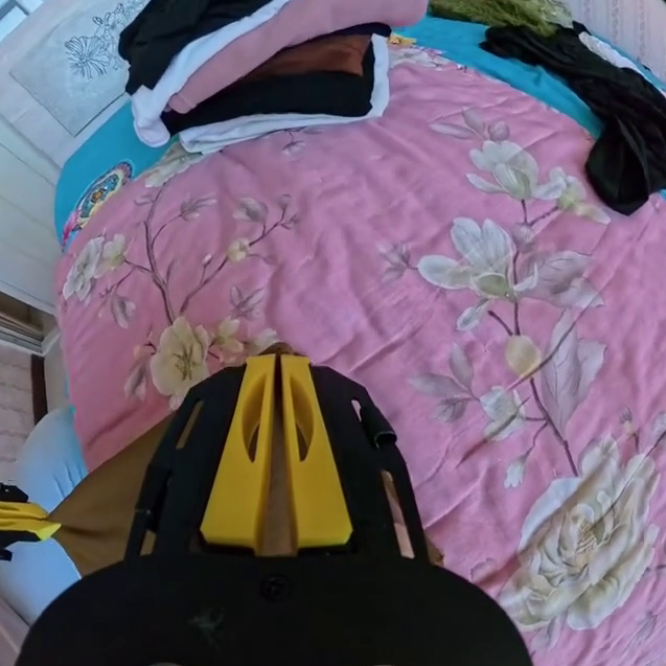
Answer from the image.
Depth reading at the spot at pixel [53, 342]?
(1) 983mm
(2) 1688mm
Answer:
(1) 983mm
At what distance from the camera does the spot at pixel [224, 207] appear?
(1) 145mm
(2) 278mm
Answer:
(2) 278mm
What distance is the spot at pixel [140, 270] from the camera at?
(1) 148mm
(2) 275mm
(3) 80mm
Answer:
(2) 275mm
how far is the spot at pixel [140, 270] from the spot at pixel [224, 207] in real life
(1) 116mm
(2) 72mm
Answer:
(1) 116mm
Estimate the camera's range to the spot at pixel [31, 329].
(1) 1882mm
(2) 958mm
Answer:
(2) 958mm
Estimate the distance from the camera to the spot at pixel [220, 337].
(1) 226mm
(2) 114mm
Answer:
(1) 226mm
